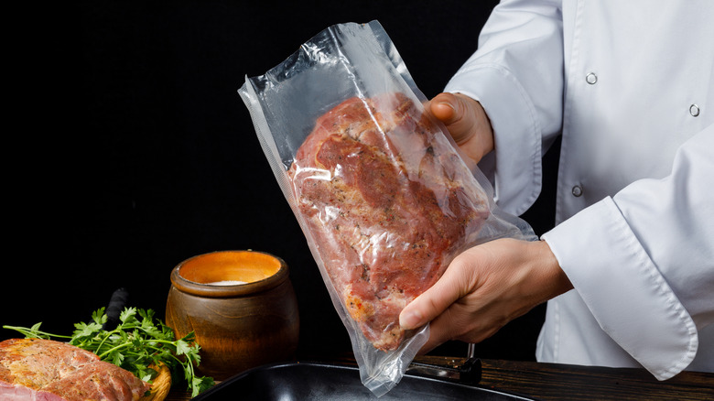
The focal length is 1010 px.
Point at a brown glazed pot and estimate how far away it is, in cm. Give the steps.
Position in the image: (234, 310)
Endpoints: (171, 274), (297, 346)
Apparent size = sqrt((297 - 171)^2 + (346 - 274)^2) = 145 px
True size ≈ 14.8 cm
Distance from the camera = focal length * true size / apparent size = 1010 * 14.8 / 145 = 103.1 cm
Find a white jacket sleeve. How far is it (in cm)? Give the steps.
Position in the image: (649, 260)
Endpoints: (632, 355), (697, 134)
Apparent size = sqrt((697 - 632)^2 + (355 - 134)^2) = 230 px
True size ≈ 21.3 cm
Distance from the camera = focal length * true size / apparent size = 1010 * 21.3 / 230 = 93.5 cm
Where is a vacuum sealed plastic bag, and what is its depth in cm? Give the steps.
Position in the image: (371, 186)
Endpoints: (321, 32), (423, 342)
Apparent size = sqrt((423 - 321)^2 + (342 - 32)^2) = 326 px
True size ≈ 30.0 cm
Distance from the camera = focal length * true size / apparent size = 1010 * 30.0 / 326 = 92.9 cm
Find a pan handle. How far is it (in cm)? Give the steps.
Position in the image: (449, 373)
Endpoints: (406, 369), (481, 373)
Apparent size = sqrt((481 - 406)^2 + (373 - 369)^2) = 75 px
True size ≈ 7.1 cm
Distance from the camera = focal length * true size / apparent size = 1010 * 7.1 / 75 = 95.6 cm
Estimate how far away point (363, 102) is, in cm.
94.6
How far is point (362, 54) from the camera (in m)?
0.964
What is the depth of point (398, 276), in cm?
89.3
